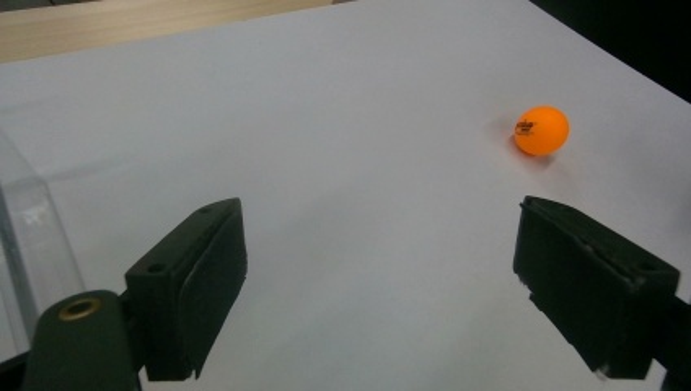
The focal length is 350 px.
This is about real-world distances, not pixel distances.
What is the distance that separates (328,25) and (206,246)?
1.071ft

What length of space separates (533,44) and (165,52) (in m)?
0.399

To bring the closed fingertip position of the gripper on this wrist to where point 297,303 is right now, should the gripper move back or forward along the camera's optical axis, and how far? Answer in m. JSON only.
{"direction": "forward", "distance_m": 0.074}

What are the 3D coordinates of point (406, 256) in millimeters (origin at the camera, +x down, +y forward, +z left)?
(38, 218, -38)

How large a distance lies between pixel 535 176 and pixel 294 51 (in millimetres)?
230

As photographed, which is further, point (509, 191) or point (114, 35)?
point (114, 35)

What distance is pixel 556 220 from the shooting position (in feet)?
0.260

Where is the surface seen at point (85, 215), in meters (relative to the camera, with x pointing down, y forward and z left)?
(0.011, 0.189, 0.140)

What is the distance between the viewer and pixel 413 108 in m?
0.302

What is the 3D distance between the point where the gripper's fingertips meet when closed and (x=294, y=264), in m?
0.100

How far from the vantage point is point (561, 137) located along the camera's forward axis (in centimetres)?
27.4

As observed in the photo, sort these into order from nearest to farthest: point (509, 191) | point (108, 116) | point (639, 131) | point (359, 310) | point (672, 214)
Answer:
1. point (359, 310)
2. point (108, 116)
3. point (509, 191)
4. point (672, 214)
5. point (639, 131)

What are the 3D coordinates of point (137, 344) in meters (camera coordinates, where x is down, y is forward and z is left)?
(0.027, 0.062, 0.037)

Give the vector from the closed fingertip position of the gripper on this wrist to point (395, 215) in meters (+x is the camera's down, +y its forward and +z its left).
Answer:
(0.007, 0.121, -0.023)

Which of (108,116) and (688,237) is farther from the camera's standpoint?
(688,237)

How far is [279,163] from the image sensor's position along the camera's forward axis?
23.7 cm

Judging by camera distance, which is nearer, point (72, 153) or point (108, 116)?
point (72, 153)

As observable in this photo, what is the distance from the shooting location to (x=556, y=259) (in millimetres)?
78

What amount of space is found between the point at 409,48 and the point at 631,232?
0.251m

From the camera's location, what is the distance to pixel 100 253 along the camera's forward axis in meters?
0.180

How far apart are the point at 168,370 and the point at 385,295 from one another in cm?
14.8

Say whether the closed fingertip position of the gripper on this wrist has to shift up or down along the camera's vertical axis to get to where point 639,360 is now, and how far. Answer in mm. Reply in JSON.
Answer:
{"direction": "down", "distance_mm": 23}

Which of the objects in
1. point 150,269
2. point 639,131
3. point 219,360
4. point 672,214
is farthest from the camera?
point 639,131

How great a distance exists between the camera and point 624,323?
0.062m

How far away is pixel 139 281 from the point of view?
61 millimetres

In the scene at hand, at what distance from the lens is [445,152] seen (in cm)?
27.9

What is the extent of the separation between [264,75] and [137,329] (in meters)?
0.254
